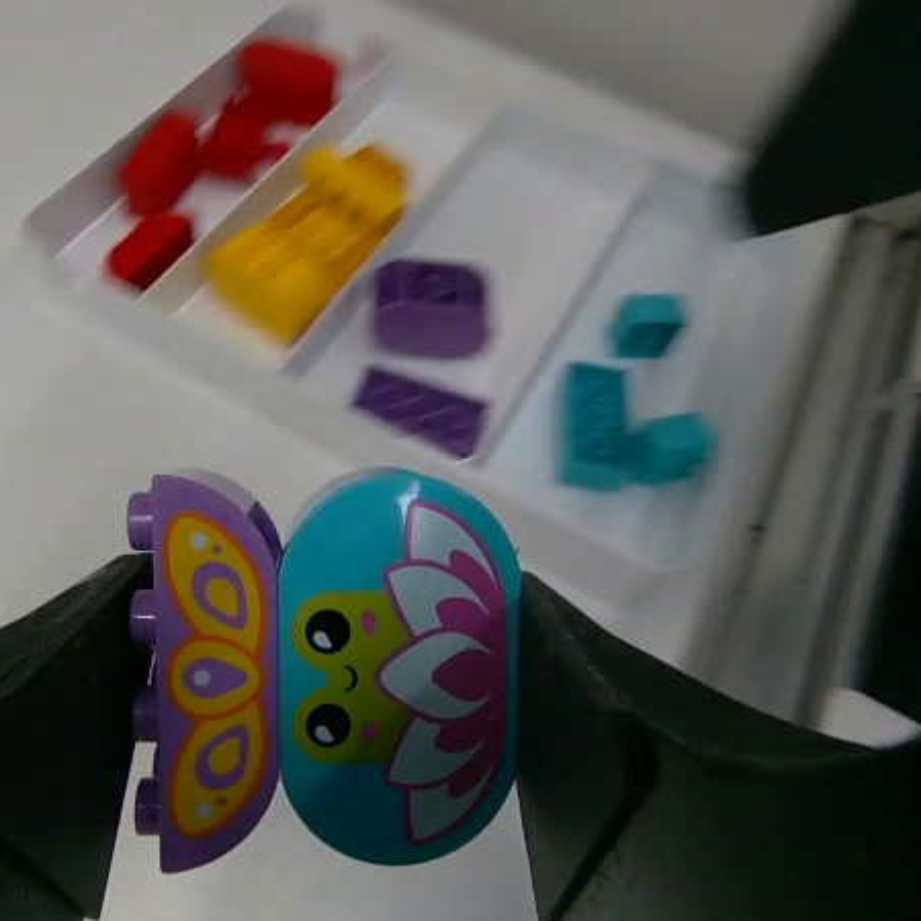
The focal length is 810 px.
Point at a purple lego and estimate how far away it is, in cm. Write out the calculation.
Pixel: (428, 316)
Edge pixels: (375, 309), (484, 309)
Apparent size = 484 - 375 = 109 px
Physical size: about 5.6 cm
Depth = focal length * physical size / apparent size = 810 * 5.6 / 109 = 41.6 cm
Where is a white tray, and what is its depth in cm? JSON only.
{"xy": [574, 224], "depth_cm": 50.1}
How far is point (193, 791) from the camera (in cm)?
12.3
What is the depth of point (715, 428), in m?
0.434
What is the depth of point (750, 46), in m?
0.544
